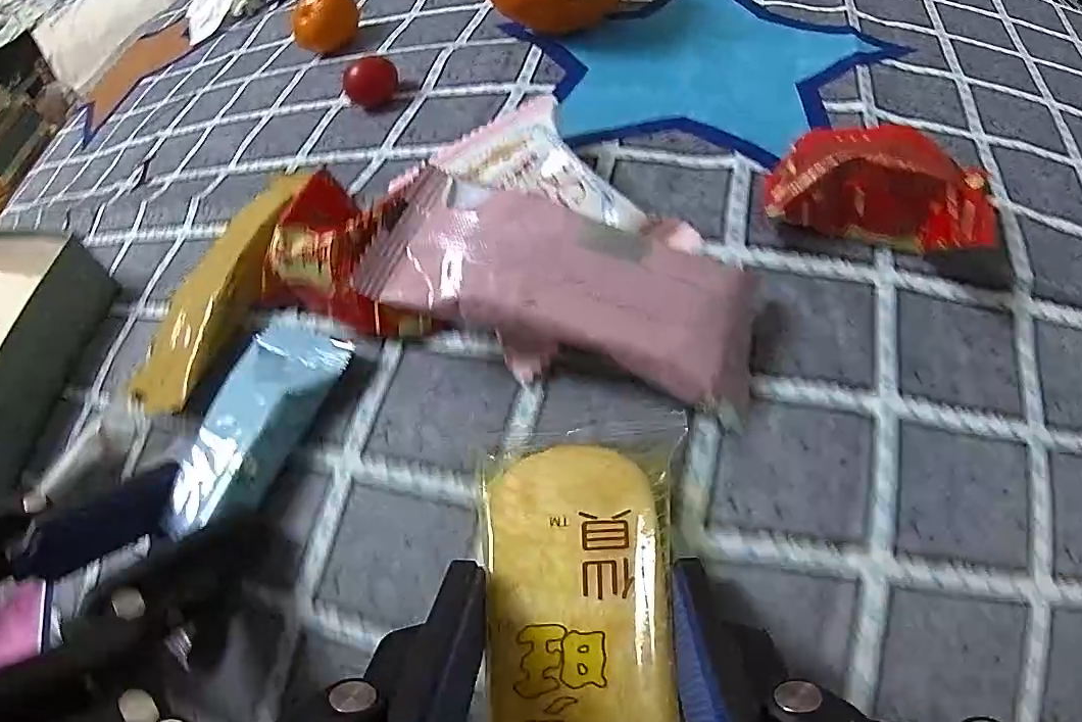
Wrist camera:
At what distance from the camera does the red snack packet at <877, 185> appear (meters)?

0.137

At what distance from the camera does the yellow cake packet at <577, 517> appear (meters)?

0.123

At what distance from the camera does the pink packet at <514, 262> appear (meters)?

0.138

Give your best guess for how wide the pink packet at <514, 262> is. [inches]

1.1

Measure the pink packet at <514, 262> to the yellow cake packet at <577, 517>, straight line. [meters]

0.058

